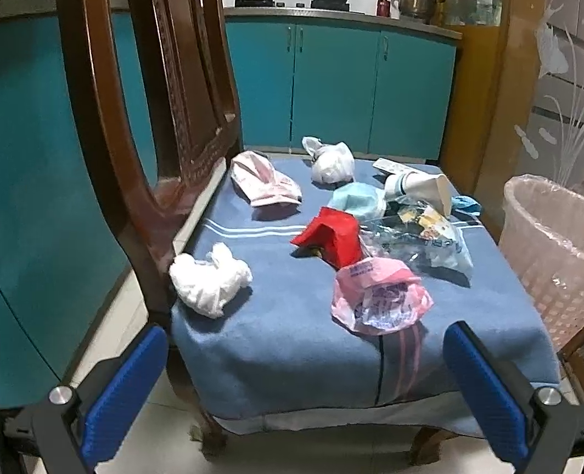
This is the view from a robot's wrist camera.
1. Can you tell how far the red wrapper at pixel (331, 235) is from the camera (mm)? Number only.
364
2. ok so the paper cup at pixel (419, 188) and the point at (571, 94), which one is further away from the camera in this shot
point at (571, 94)
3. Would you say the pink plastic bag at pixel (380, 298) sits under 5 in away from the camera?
nope
